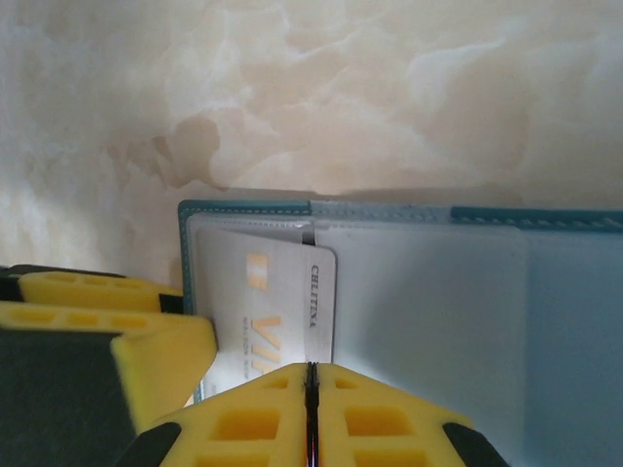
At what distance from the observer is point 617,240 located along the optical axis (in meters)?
0.08

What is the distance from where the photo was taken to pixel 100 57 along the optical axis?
0.560ft

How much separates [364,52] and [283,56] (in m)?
0.03

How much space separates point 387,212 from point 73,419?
3.80 inches

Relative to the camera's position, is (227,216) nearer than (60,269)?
Yes

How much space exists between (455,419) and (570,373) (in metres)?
0.04

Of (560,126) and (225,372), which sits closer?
(560,126)

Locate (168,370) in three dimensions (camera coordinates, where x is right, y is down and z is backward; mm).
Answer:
(-42, 39, -112)

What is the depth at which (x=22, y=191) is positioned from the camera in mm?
242

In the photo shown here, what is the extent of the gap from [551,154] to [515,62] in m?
0.02

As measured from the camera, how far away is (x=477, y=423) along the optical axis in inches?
3.85

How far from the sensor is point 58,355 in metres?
0.09

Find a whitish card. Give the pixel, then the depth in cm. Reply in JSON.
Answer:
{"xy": [262, 302], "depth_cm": 12.3}

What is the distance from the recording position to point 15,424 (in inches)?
3.52

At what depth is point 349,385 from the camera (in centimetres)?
7.9

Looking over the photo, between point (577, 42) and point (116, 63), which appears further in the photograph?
point (116, 63)

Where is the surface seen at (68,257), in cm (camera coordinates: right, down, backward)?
(-14.1, 1.1, -21.9)

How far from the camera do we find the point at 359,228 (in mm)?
106
